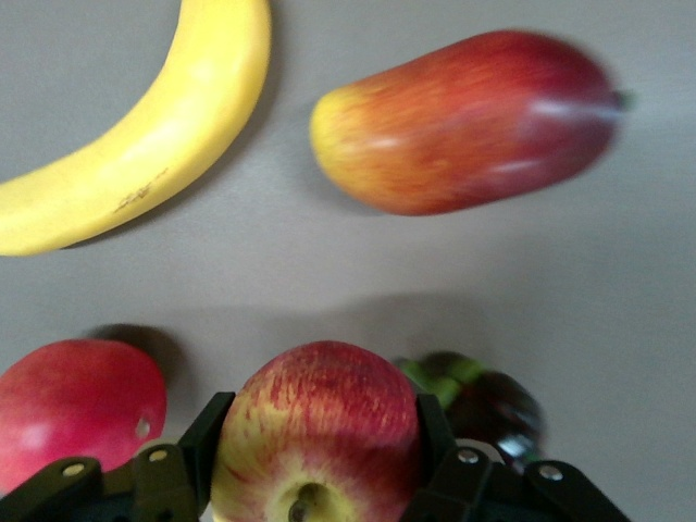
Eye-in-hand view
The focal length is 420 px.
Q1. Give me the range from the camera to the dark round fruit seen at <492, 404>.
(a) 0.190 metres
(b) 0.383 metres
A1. (a)

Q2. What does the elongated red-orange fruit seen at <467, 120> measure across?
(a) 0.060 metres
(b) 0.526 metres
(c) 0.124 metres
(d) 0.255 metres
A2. (a)

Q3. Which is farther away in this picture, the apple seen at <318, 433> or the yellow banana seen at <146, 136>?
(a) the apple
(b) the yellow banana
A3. (b)

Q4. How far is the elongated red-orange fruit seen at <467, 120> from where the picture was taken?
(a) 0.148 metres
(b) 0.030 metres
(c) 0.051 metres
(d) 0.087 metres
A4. (a)

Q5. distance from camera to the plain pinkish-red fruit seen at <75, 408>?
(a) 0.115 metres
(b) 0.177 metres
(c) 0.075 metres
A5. (b)

